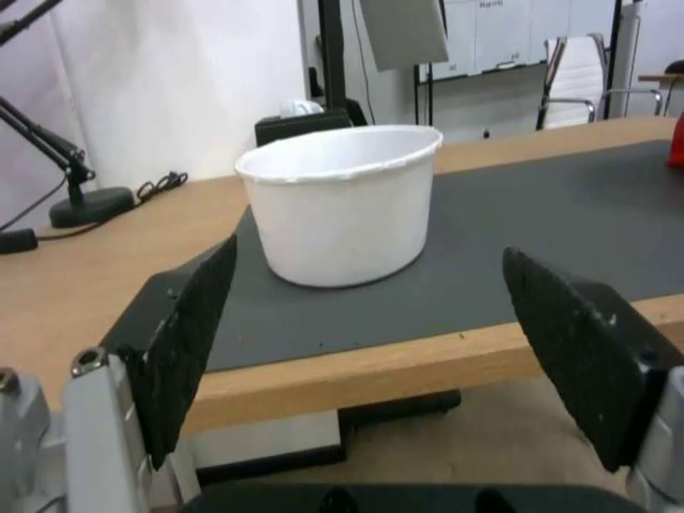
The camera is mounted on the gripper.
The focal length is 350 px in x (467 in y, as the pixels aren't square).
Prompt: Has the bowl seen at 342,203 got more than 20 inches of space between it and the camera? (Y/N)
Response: N

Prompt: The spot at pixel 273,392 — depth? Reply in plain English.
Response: The spot at pixel 273,392 is at a depth of 10.0 inches.

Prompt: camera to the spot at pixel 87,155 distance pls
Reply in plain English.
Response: The range from the camera to the spot at pixel 87,155 is 32.4 inches.

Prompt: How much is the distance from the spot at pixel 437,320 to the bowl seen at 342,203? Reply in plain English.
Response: The distance from the spot at pixel 437,320 to the bowl seen at 342,203 is 4.3 inches.

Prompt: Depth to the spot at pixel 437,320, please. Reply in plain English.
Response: The distance from the camera to the spot at pixel 437,320 is 11.3 inches.

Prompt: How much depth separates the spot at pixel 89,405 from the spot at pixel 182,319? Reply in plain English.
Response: Taking the spot at pixel 89,405 as the reference, the spot at pixel 182,319 is farther away by 1.0 inches.

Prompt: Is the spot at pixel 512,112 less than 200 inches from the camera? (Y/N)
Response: Y

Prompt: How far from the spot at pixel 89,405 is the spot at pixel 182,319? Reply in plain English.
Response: A straight line from the spot at pixel 182,319 to the spot at pixel 89,405 would be 1.1 inches long.

